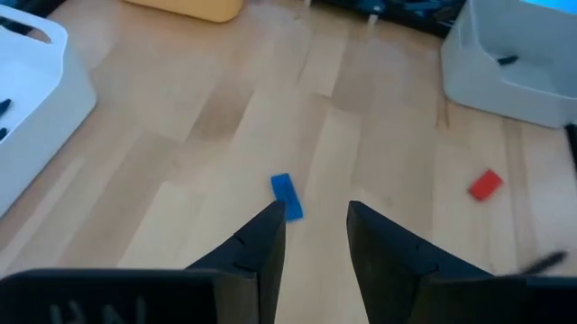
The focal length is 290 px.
From the end effector fingertips to the wider white bin located at [65, 97] it is 29.6 cm.
To line the gripper up with the blue eraser located at [283, 188], it needs to move 1.9 cm left.
The forward distance from the fingertips along the gripper's axis to the blue eraser located at [283, 188] is 18.0 cm.
